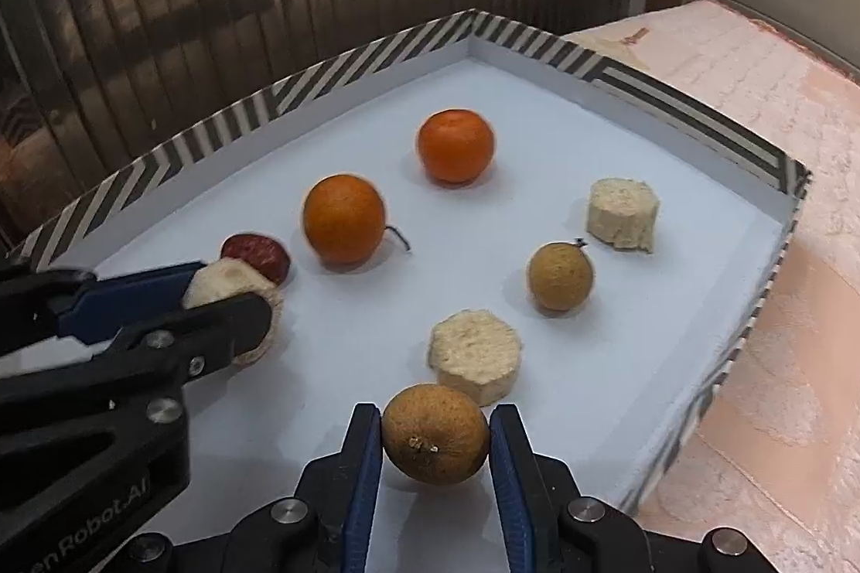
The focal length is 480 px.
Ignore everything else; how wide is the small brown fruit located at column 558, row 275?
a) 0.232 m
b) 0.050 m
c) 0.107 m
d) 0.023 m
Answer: d
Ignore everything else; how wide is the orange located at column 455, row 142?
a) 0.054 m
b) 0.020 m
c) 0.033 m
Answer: c
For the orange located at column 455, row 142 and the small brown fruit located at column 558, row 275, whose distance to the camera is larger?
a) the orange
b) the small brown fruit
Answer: a
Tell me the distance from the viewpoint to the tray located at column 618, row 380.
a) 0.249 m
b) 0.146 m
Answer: b
